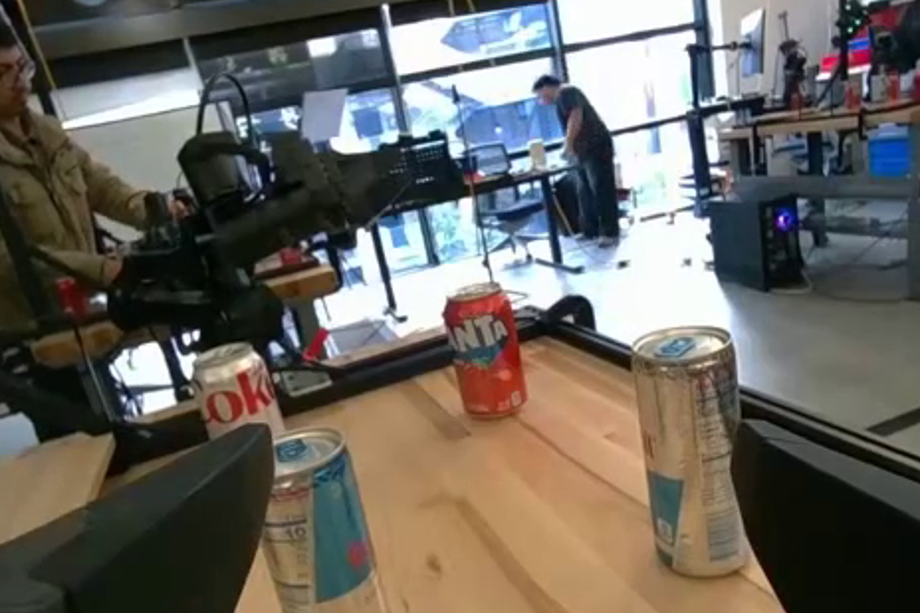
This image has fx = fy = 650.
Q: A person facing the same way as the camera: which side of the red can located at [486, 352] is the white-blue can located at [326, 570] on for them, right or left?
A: Left
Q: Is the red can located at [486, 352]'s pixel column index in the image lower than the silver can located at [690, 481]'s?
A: Yes
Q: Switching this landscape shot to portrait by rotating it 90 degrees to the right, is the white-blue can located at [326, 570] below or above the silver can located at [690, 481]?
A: Above
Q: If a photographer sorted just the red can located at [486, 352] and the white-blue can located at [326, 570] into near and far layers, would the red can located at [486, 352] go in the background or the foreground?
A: The background
